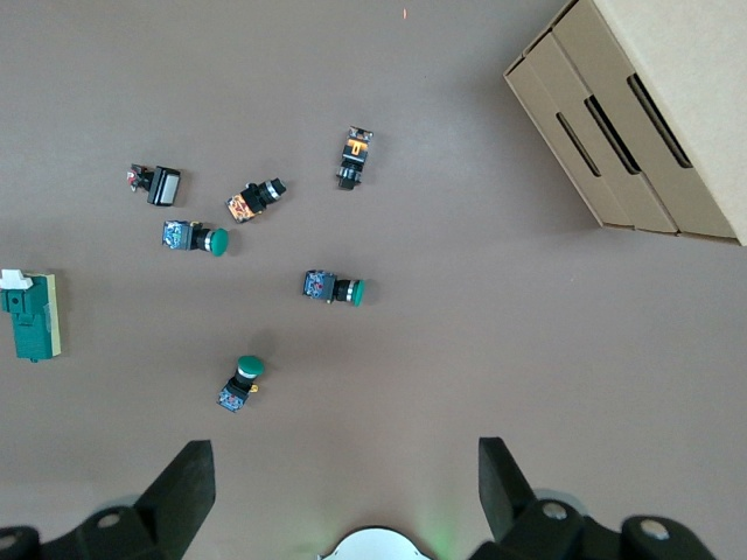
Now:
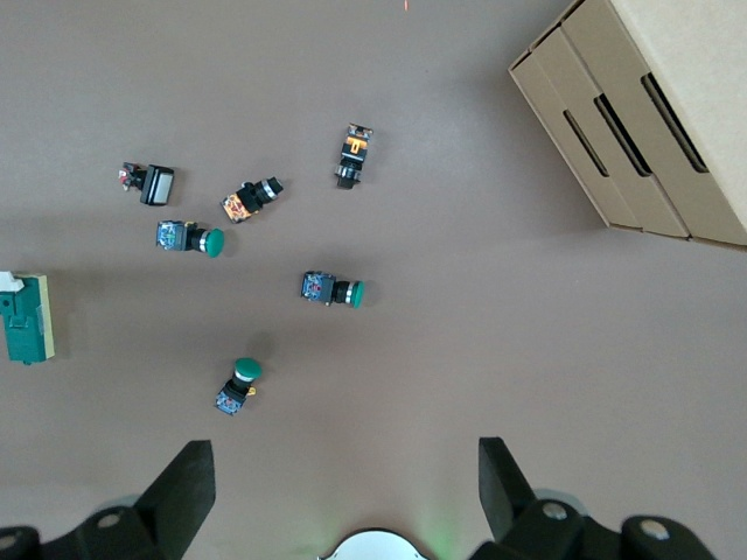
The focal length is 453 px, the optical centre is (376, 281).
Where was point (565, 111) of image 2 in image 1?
[558, 113]
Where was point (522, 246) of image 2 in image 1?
[518, 246]
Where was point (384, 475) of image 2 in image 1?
[384, 472]
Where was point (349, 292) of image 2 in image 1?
[350, 290]
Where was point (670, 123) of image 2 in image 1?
[655, 120]
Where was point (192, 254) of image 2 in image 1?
[196, 253]
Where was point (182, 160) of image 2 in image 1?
[188, 162]
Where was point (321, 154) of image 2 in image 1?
[323, 156]
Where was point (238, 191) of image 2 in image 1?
[243, 192]
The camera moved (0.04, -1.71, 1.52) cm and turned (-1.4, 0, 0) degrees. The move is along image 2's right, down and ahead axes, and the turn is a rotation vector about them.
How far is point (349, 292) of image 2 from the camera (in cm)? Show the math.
In image 1: (350, 290)
Lens distortion: small
With the camera's turn undone = (350, 290) rotated by (1.4, 0, 0) degrees = (350, 279)
Shift in y = 279 - 292 = -13 px
Pixels from centre = 279 - 281 = -2 px
Depth = (focal length × move down - pixels from centre × move ahead) / shift = (453 × (-1.71) - (-2) × 1.52) / (-13) = (-774.63 - (-3.04)) / (-13) = -771.59 / (-13) = 59.4 cm
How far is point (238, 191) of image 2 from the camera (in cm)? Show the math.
In image 1: (243, 192)
Lens distortion: small
With the camera's turn undone = (243, 192) rotated by (1.4, 0, 0) degrees = (242, 180)
Shift in y = 180 - 191 = -11 px
Pixels from centre = 180 - 281 = -101 px
Depth = (focal length × move down - pixels from centre × move ahead) / shift = (453 × (-1.71) - (-101) × 1.52) / (-11) = (-774.63 - (-153.52)) / (-11) = -621.11 / (-11) = 56.5 cm
